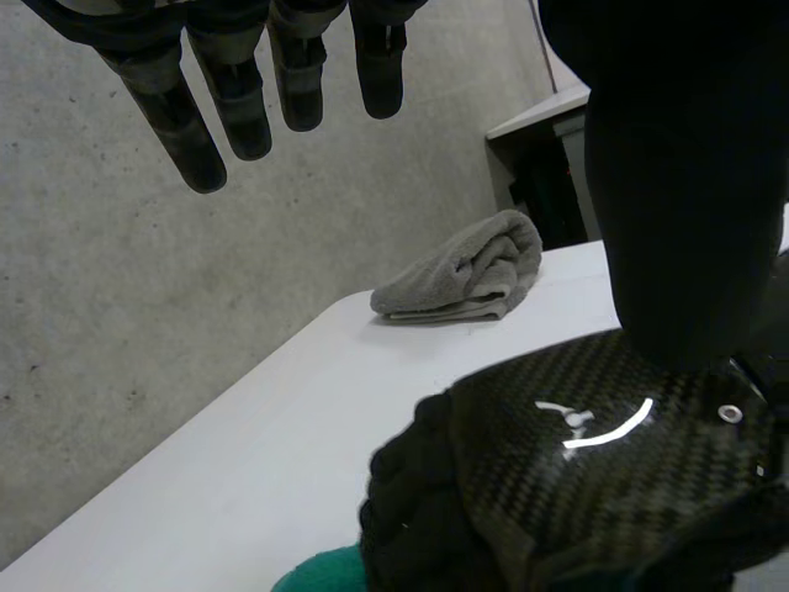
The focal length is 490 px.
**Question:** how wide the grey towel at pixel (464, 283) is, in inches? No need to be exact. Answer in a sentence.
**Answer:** A gripper closing on the grey towel at pixel (464, 283) needs an opening of about 4in.

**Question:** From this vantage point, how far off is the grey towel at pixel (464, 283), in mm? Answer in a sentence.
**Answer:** The grey towel at pixel (464, 283) lies at roughly 575mm from the camera.

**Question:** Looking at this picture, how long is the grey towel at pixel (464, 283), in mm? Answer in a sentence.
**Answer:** Along its longest axis, the grey towel at pixel (464, 283) measures 204mm.

